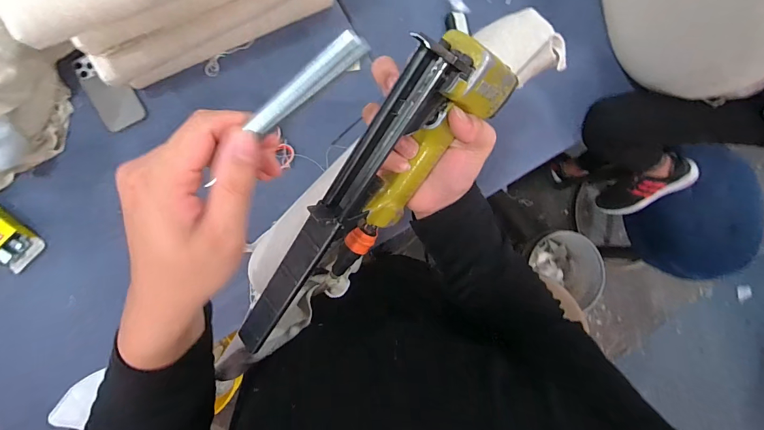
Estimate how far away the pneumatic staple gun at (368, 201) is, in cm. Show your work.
Opposite edges: (497, 57), (238, 336)
Real size across the line of sight ≈ 31.4 cm
Size in the image = √((497 − 238)² + (336 − 57)²) = 381 px
Focal length ≈ 370 px
Distance = focal length × real size ÷ size in the image = 370 × 31.4 ÷ 381 = 30.5 cm
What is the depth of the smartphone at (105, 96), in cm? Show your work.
Opposite edges: (82, 55), (127, 127)
Real size across the line of sight ≈ 17.0 cm
Size in the image = √((127 − 82)² + (127 − 55)²) = 85 px
Distance = focal length × real size ÷ size in the image = 370 × 17.0 ÷ 85 = 74.0 cm
